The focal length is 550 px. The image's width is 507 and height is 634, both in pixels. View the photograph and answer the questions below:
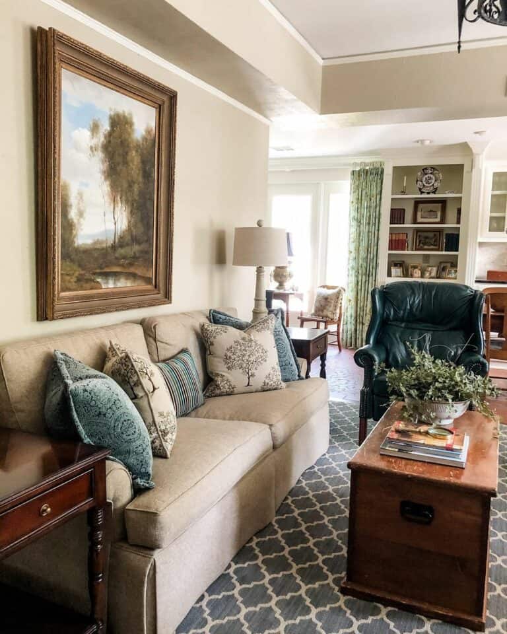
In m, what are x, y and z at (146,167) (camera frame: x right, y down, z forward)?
(-0.58, -0.81, 2.99)

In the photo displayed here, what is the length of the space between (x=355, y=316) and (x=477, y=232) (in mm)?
1790

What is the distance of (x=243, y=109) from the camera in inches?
159

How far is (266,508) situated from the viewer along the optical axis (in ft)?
8.43

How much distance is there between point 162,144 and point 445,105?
2.00 m

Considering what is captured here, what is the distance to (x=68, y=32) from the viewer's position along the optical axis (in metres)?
2.42

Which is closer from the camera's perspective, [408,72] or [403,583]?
[403,583]

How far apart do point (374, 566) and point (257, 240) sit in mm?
2167

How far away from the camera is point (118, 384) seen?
85.7 inches

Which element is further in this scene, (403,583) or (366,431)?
(366,431)

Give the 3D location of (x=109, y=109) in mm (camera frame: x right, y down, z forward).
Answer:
(-698, -1005, 2674)

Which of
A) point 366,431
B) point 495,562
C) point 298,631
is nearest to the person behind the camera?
point 298,631

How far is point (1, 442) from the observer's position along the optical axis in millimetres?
1794

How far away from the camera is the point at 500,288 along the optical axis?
4.88m

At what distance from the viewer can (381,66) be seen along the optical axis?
12.6 feet

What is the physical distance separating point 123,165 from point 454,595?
2.40 meters

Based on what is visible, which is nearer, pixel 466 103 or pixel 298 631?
pixel 298 631

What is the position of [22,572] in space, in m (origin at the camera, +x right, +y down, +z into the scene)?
(-0.80, 0.89, 1.92)

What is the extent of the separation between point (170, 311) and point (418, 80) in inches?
90.8

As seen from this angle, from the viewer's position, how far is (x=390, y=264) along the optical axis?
7031 millimetres

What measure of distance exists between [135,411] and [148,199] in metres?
1.45

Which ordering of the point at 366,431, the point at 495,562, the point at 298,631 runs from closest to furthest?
the point at 298,631 → the point at 495,562 → the point at 366,431

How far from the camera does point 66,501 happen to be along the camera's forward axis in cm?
155
